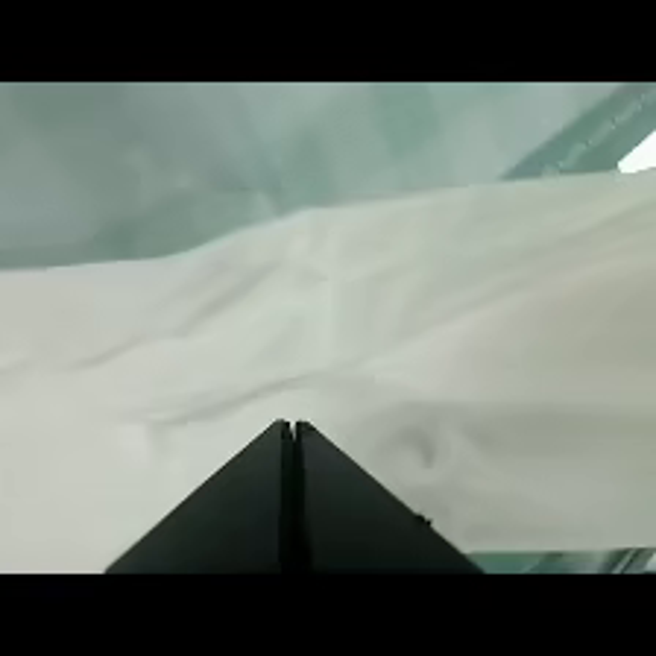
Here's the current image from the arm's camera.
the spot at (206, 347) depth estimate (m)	0.318
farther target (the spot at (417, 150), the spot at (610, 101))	spot at (610, 101)
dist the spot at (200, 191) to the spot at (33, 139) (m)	0.071
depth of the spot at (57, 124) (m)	0.260
